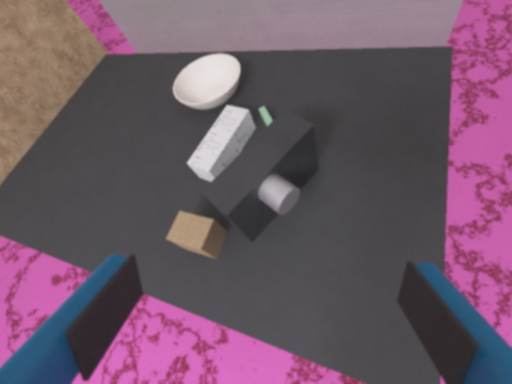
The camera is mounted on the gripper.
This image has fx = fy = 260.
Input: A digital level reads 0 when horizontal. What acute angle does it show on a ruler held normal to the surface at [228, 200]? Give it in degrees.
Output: 90°.
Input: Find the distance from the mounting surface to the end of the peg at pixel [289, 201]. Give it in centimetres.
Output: 3.7 cm.
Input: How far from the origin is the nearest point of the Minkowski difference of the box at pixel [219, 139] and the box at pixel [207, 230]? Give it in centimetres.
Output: 8.1 cm.
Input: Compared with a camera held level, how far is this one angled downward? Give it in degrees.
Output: 58°.
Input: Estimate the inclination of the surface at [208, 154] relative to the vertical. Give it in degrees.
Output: 90°.
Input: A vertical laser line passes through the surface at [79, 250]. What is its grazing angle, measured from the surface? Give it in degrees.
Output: 90°.
